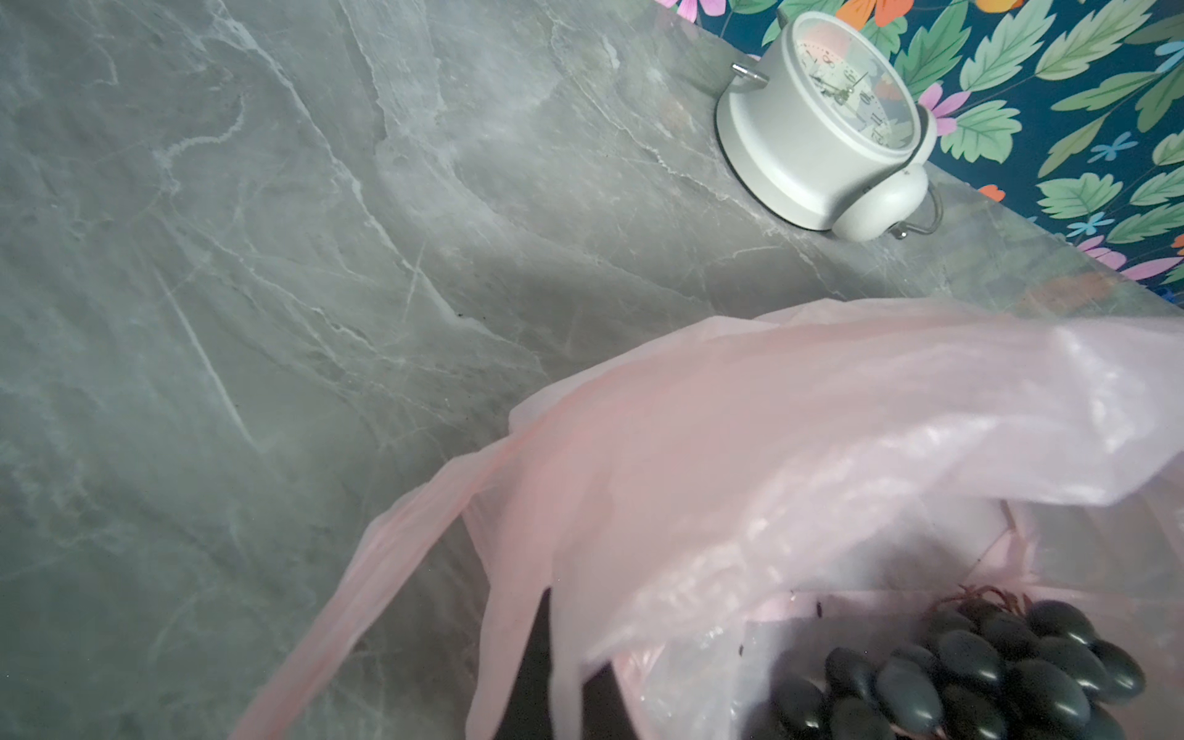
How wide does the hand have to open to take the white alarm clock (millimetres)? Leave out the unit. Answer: 118
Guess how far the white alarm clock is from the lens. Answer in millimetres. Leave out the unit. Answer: 226
